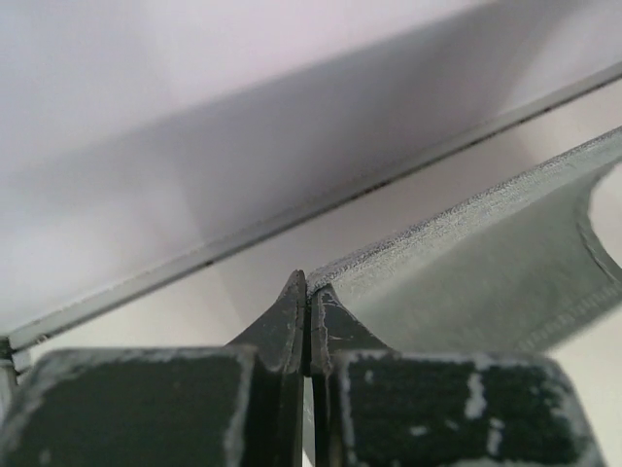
Find the depth of the surface at x=275, y=347. Report lengths in mm. 78 millimetres
Find the depth of the surface at x=117, y=315. Report lengths in mm. 496 millimetres
Find the depth of the surface at x=583, y=403. Report lengths in mm. 456 millimetres
